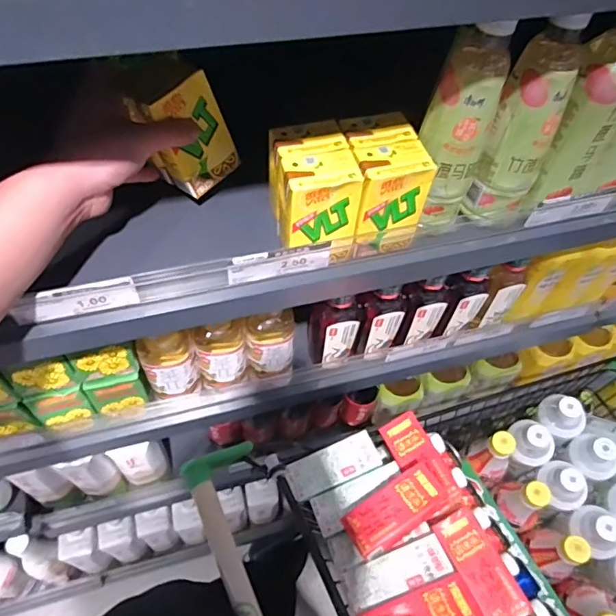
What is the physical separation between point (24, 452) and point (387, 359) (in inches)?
19.97

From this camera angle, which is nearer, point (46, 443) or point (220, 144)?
point (220, 144)

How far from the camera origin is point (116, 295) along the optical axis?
447 mm

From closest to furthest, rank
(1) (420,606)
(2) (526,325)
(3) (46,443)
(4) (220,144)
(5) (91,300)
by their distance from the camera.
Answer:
(5) (91,300) < (4) (220,144) < (1) (420,606) < (3) (46,443) < (2) (526,325)

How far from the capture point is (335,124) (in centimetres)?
46.1

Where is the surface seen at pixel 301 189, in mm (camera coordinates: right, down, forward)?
(-5, -98, 417)

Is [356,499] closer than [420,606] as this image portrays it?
No

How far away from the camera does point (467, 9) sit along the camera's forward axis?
1.078 ft

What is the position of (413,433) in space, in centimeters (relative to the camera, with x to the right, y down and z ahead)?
(14.7, 17.5, 70.0)

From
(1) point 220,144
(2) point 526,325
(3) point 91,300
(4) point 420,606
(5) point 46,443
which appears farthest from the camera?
(2) point 526,325

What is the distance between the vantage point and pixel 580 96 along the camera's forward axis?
44.6 centimetres

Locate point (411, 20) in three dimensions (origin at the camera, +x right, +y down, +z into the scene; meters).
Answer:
(0.067, -0.186, 0.324)

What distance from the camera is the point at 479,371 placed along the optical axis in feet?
3.308

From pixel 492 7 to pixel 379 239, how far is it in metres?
0.216

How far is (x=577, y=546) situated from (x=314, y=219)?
2.212 ft

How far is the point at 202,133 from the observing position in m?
0.482

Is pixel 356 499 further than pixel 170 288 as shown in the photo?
Yes

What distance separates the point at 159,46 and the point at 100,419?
0.511 m

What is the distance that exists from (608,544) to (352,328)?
0.579 metres

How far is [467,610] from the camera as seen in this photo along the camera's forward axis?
0.534m

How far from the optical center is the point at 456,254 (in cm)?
55.9

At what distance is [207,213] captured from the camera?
55.1 centimetres

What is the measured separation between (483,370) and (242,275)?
69.5 centimetres
